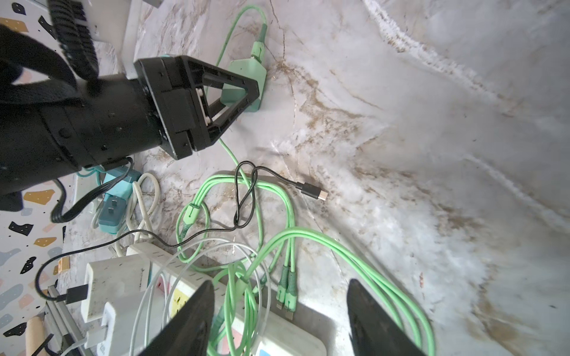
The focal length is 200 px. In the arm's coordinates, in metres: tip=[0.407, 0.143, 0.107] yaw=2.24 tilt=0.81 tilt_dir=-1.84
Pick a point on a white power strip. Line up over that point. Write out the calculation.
White power strip: pixel (287, 339)
Where the gripper would land: (335, 256)
Error right in the picture ≈ -0.035 m
Error up in the picture ≈ -0.060 m
Picture right, in the arm's axes = (cos(yaw), sin(yaw)) = (cos(2.24), sin(2.24)) = (-0.620, 0.784)
Picture up, in the arm's axes = (-sin(yaw), cos(yaw)) = (-0.784, -0.620)
Move = error right · picture right + error up · picture up = -0.035 · (-0.620, 0.784) + (-0.060) · (-0.784, -0.620) = (0.069, 0.010) m
Goal = tip + move = (0.407, 0.143) + (0.069, 0.010) = (0.476, 0.153) m
Length of the move = √(0.069² + 0.010²) = 0.070 m
Lined up to begin with (within 0.02 m)? 0.070 ≥ 0.02, so no
